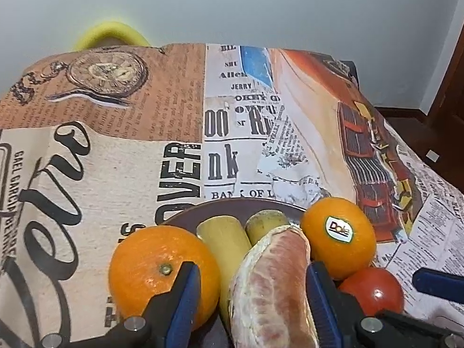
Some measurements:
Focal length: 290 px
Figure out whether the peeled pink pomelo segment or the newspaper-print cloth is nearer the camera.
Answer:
The peeled pink pomelo segment.
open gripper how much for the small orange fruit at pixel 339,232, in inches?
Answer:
1.7 in.
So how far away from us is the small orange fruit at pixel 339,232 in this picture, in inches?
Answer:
7.1 in.
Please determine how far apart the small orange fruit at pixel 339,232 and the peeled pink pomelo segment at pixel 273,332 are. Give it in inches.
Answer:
3.1 in.
